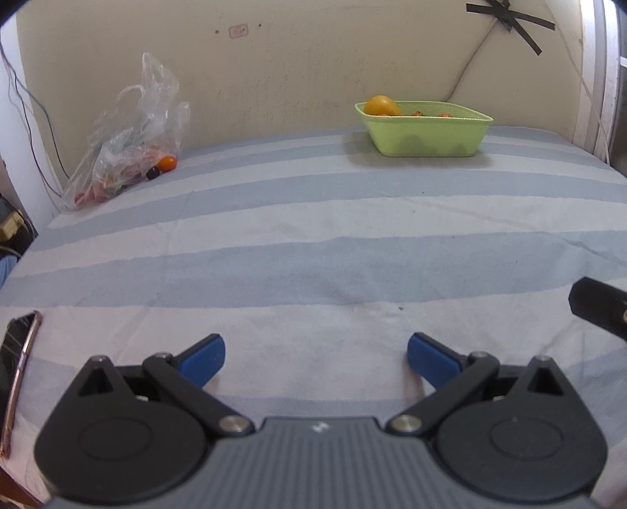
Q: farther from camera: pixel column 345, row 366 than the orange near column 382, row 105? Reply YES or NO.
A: NO.
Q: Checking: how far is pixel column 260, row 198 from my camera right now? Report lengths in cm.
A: 29.3 cm.
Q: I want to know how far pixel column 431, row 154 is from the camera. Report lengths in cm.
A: 32.8 cm.
